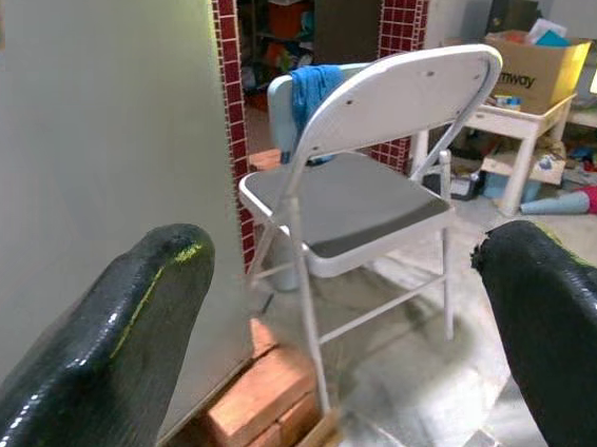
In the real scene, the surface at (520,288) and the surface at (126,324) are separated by 7.1 centimetres, point to point.
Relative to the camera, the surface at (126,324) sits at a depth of 6.3 centimetres.
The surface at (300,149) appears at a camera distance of 63.7 centimetres.
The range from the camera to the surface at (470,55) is 66.4 centimetres.
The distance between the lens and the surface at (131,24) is 42.2 centimetres.
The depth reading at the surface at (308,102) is 95.0 centimetres.
